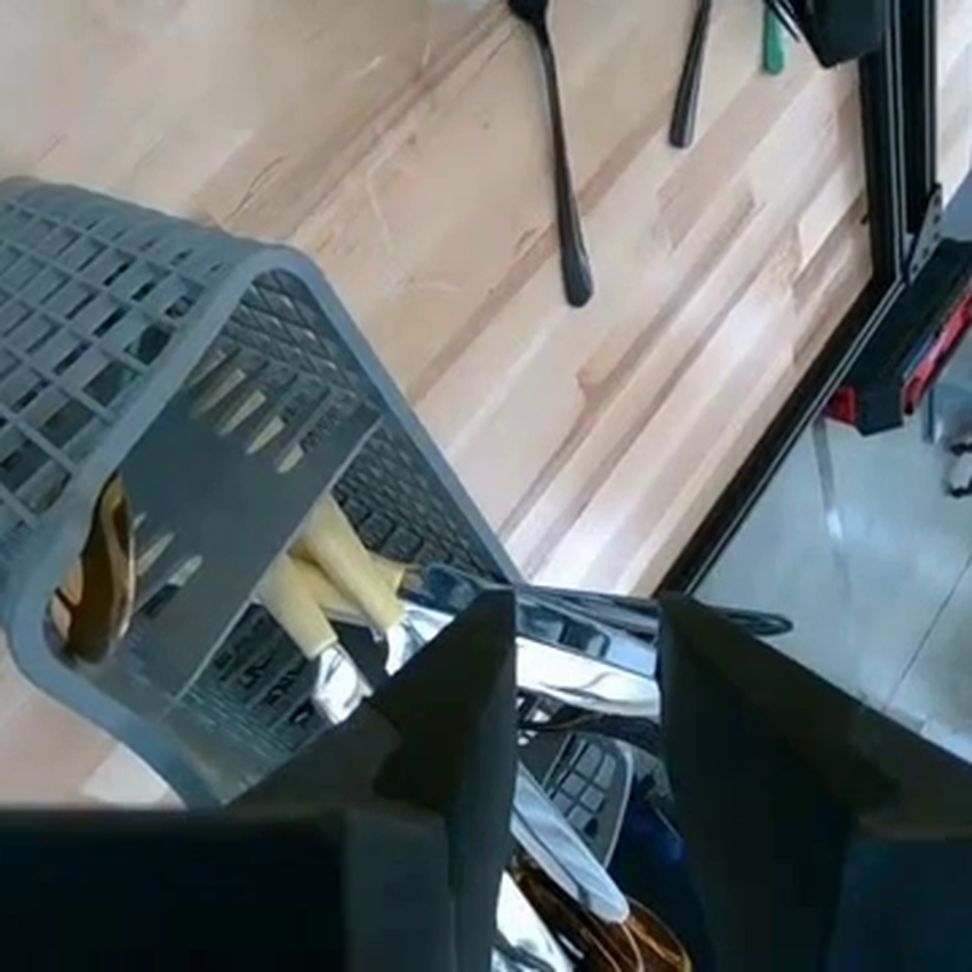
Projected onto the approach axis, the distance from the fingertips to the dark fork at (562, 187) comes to 34.8 cm.
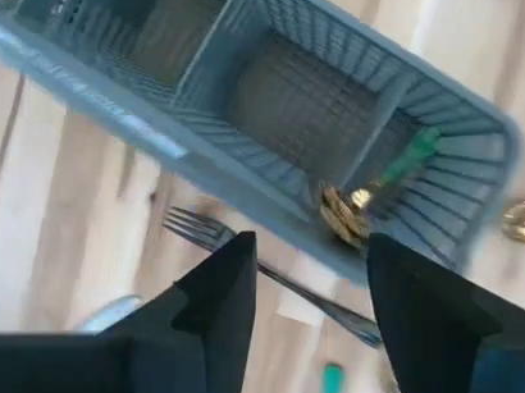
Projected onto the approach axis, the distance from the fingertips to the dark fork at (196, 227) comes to 22.2 cm.
